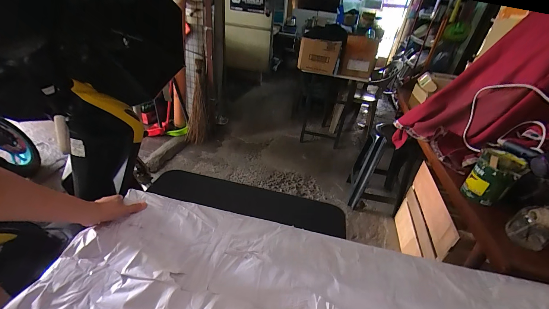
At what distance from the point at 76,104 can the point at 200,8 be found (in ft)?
4.479

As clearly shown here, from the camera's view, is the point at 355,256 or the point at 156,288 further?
the point at 355,256

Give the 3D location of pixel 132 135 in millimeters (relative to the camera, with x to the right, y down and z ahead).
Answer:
(-693, -94, 1230)

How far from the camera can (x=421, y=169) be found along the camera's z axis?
1571mm

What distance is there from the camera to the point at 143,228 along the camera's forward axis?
60.8 centimetres

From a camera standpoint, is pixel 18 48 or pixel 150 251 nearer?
pixel 150 251

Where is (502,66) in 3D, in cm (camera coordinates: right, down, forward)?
(101.1, -38.9, 111.7)

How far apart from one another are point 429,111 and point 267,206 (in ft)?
3.371

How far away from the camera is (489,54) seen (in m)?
1.131

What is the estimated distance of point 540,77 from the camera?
0.927 meters

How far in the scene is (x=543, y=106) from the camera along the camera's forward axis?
3.069 feet

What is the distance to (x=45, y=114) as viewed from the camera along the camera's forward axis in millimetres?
1088

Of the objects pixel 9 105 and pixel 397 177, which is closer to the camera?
pixel 9 105

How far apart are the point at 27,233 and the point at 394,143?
180.1 cm

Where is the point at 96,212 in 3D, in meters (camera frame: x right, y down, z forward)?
(-0.399, 0.130, 0.563)

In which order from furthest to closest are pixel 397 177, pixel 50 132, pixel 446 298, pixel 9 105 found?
pixel 50 132, pixel 397 177, pixel 9 105, pixel 446 298

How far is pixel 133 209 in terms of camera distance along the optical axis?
65.2 cm

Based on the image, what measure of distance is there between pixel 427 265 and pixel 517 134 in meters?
0.848

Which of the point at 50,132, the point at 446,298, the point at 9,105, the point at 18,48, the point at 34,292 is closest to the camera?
the point at 34,292

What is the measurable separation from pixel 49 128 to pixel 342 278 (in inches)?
107.00

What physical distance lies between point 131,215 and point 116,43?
868mm

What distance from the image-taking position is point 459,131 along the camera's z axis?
1147mm

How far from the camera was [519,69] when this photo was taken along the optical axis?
0.991 m
